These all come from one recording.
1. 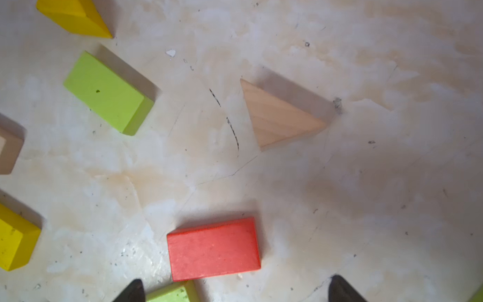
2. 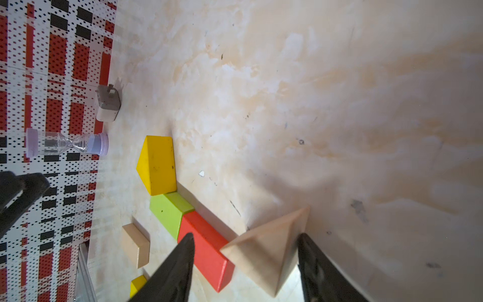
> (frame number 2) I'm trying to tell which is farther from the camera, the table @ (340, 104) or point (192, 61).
Seen from the camera, of the table @ (340, 104) and point (192, 61) the further one is point (192, 61).
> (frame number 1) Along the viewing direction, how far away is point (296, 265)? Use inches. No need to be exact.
Seen from the camera, point (296, 265) lies at a depth of 6 in.
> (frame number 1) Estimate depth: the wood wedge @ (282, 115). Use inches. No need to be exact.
The distance from the camera to the wood wedge @ (282, 115) is 5 in.
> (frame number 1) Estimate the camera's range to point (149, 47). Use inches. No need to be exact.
Point (149, 47) sits 7 in from the camera.
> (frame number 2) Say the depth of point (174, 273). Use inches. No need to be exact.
From the lens, point (174, 273) is about 3 in away.
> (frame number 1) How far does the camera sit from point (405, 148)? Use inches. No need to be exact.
Seen from the camera, point (405, 148) lies at a depth of 6 in.
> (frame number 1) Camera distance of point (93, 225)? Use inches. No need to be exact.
Along the camera's viewing axis, point (93, 225) is 7 in out.
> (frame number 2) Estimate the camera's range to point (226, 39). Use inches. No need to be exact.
Point (226, 39) sits 6 in from the camera.
